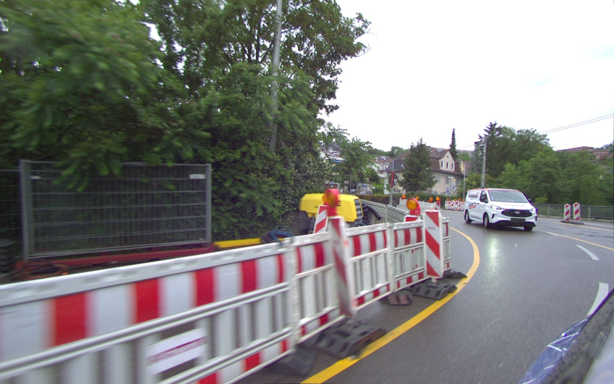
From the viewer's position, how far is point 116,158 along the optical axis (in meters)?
6.54

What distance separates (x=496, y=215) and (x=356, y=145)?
326 inches

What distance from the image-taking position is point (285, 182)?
34.4 feet

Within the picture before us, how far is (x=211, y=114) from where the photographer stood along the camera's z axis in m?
7.32

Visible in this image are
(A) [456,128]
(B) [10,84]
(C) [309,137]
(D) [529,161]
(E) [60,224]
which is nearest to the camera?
(B) [10,84]

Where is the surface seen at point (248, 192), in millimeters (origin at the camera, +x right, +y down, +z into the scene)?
(-1441, 100, 8442)

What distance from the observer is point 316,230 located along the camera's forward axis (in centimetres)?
825

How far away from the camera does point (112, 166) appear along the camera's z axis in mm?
6349

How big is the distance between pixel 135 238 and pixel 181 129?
2.81m

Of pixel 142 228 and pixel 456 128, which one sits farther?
pixel 456 128

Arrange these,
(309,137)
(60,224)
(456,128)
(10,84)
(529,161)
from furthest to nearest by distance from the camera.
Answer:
(456,128), (529,161), (309,137), (60,224), (10,84)

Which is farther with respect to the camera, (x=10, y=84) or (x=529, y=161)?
(x=529, y=161)

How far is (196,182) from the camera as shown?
8112 mm

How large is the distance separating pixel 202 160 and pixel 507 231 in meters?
12.9

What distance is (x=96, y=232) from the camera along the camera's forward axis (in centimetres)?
727

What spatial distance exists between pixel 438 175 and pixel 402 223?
209ft

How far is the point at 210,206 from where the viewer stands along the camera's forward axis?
759 cm

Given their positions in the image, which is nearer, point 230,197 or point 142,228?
point 142,228

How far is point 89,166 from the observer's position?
21.4 feet

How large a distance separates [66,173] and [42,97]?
134cm

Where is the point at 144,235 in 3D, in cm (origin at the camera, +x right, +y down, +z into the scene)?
(-414, 117, 831)

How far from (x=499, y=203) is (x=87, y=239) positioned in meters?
16.0

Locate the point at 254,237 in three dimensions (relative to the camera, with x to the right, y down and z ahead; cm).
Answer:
(-132, 129, 871)
